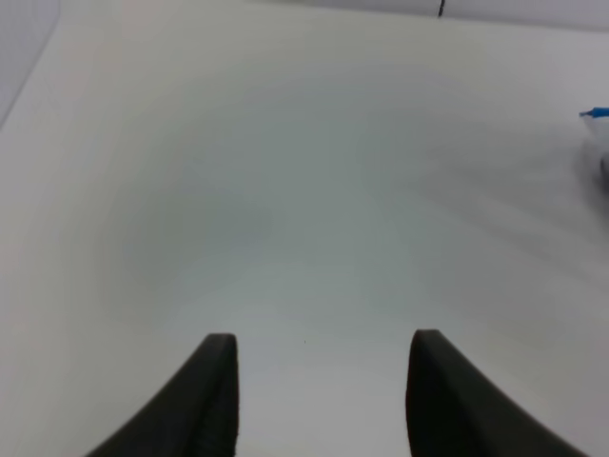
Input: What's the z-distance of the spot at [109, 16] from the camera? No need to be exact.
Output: approximately 26 inches
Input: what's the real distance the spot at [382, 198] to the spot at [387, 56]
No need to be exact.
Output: approximately 8 inches
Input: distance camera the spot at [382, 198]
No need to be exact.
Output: approximately 19 inches
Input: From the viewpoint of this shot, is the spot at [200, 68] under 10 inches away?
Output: nope
